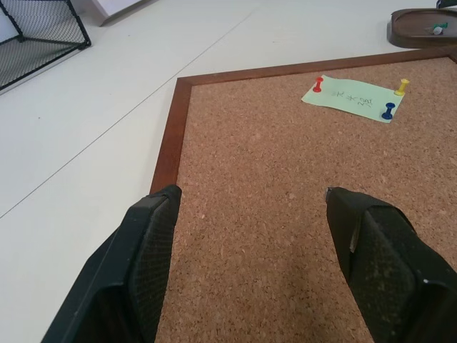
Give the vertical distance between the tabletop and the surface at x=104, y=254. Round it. 10 centimetres
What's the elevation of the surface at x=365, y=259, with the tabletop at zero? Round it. 8 centimetres
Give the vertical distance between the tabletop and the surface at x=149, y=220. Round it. 10 centimetres
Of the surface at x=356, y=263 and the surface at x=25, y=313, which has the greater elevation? the surface at x=356, y=263
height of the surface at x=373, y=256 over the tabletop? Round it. 9 centimetres
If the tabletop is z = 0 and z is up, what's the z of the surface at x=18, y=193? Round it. 0 centimetres
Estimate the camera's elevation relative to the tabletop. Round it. 16 centimetres
